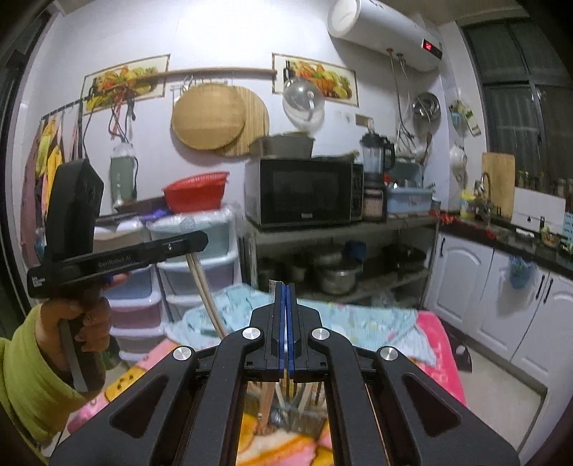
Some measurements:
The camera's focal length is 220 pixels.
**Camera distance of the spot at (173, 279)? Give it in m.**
around 0.829 m

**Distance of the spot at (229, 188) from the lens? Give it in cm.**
around 110.4 cm

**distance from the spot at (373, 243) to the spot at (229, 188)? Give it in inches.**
around 41.0 in

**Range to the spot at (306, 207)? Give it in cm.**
around 86.3 cm

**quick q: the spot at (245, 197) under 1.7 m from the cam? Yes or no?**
yes

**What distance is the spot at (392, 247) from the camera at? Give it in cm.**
around 141.2 cm

